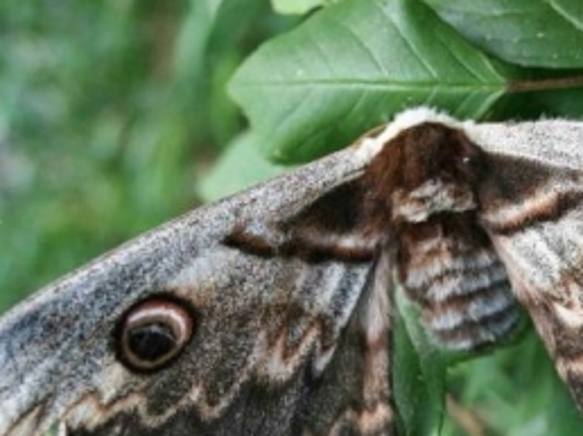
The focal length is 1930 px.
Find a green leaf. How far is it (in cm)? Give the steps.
Location: (360, 73)
Edges: (233, 98), (491, 59)
Span in the image = sqrt((491 - 233)^2 + (98 - 59)^2) = 261 px
Real span ≈ 3.3 cm
Depth = focal length * real span / span in the image = 1930 * 3.3 / 261 = 24.4 cm
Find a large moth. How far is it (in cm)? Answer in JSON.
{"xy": [482, 245], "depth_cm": 24.9}
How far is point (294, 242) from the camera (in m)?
0.24
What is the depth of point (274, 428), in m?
0.24
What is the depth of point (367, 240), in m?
0.25
